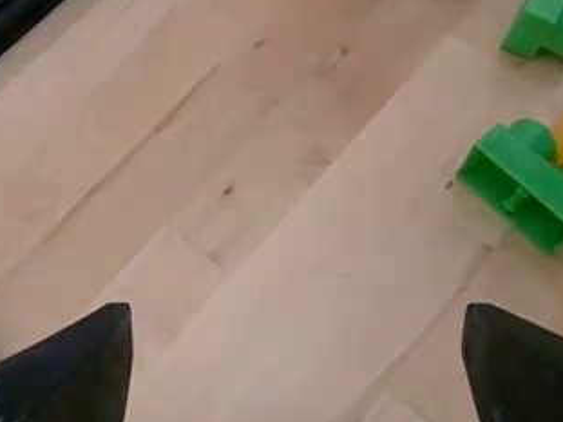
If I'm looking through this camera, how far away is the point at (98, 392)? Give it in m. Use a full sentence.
The distance from the camera to the point at (98, 392) is 0.085 m.
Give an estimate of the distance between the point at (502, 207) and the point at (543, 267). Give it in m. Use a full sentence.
The actual distance between the point at (502, 207) and the point at (543, 267) is close to 0.036 m.
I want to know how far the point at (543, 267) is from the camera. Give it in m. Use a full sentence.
Relative to the camera, the point at (543, 267) sits at a depth of 0.304 m.
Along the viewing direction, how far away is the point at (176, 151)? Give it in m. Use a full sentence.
The point at (176, 151) has a depth from the camera of 0.332 m.
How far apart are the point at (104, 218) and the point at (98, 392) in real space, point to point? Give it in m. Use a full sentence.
As the crow flies, the point at (104, 218) to the point at (98, 392) is 0.242 m.
